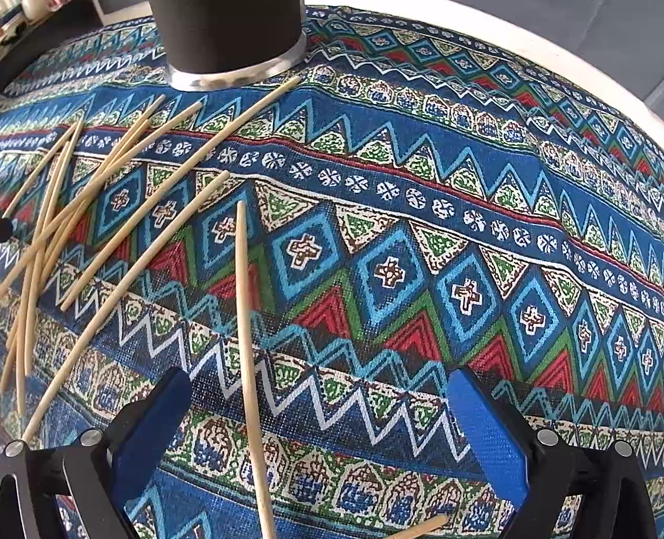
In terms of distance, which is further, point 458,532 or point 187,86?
point 187,86

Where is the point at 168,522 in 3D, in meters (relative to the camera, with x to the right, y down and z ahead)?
(-0.065, 0.102, 0.085)

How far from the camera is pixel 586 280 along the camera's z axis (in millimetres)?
134

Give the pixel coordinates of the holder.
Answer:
(224, 6)

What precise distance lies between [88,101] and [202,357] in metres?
0.252

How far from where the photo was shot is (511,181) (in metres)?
0.156

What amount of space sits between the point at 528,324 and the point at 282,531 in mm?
135

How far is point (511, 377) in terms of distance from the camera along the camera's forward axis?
0.114 m

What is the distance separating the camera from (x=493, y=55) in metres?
0.216

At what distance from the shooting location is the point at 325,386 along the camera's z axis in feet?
0.366

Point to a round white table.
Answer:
[574,62]

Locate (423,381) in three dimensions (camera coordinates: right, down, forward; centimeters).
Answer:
(3.6, 4.3, 11.4)

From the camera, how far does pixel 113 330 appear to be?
115 mm

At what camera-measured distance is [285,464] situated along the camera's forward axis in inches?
3.92

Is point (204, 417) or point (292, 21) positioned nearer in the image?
point (204, 417)

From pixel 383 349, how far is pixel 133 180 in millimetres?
157

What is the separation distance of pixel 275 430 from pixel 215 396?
2.6 cm

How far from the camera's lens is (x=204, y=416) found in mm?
104
